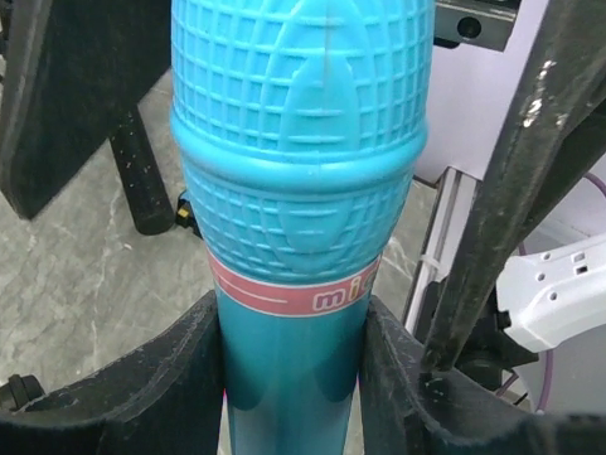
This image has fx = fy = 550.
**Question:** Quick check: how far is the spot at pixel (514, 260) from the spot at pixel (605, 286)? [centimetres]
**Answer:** 7.6

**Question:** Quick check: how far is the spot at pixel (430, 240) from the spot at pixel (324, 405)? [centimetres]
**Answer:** 53.4

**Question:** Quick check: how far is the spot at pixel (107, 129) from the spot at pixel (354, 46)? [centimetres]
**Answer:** 6.9

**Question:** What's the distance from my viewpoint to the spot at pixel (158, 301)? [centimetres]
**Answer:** 50.8

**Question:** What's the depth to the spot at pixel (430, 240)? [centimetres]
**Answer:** 63.8

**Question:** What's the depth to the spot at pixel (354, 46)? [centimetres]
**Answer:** 7.5

